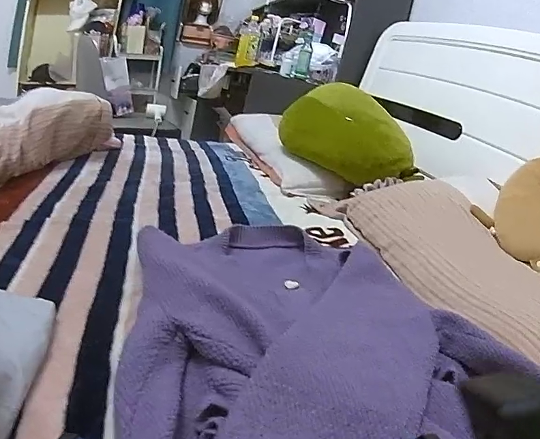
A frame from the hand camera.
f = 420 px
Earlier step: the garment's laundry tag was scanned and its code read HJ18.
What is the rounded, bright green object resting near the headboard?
It is a plump green cushion or plush pillow.

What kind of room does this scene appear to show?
It appears to be a bedroom, with a cluttered table in the background.

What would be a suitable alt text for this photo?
A purple knitted garment laid out on a bed with striped bedding, with pillows by a white headboard.

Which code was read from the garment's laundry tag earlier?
The laundry tag's code was HJ18.

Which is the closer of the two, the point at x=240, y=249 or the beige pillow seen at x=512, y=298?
the beige pillow seen at x=512, y=298

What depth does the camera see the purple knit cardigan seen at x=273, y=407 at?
292 mm

